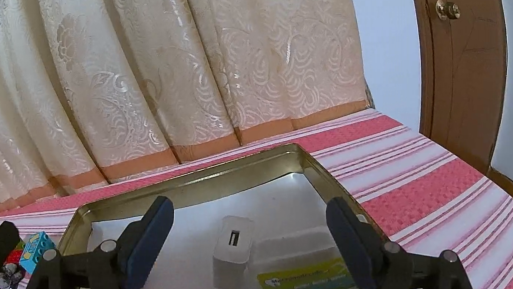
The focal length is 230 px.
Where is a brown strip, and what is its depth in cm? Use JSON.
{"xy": [185, 152], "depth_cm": 38.2}
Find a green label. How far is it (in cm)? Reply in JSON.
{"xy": [329, 276], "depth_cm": 11.7}
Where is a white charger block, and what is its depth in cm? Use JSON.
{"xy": [234, 241], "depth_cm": 13.4}
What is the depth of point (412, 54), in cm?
43.5
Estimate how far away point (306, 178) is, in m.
0.253
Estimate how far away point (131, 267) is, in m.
0.063
